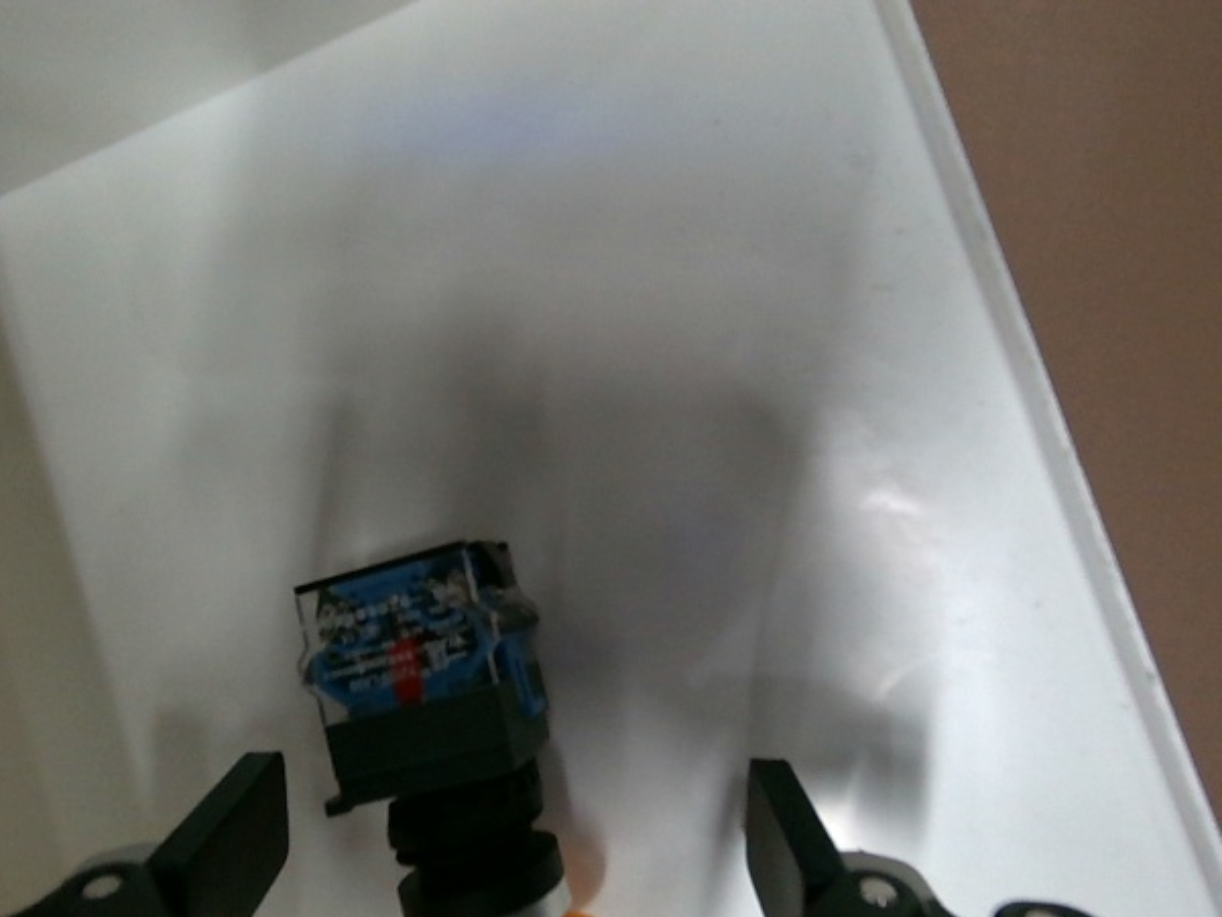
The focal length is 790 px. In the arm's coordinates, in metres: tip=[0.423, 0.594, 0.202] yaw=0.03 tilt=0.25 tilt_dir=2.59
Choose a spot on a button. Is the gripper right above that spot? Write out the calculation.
Button: at (434, 755)
Spot straight below the gripper: (524, 777)
Gap right in the image ≈ -0.007 m
Gap up in the image ≈ 0.015 m
Image right, in the arm's axes = (cos(yaw), sin(yaw)) = (cos(0.03), sin(0.03)) = (1.000, 0.030)
Image up, in the arm's axes = (-sin(yaw), cos(yaw)) = (-0.030, 1.000)
Move = gap right × image right + gap up × image up = -0.007 × (1.000, 0.030) + 0.015 × (-0.030, 1.000) = (-0.007, 0.015) m
Goal = tip + move = (0.423, 0.594) + (-0.007, 0.015) = (0.416, 0.609) m
Length of the move = √((-0.007)² + 0.015²) = 0.017 m
Lined up (within 0.02 m)? 0.017 < 0.02, so yes
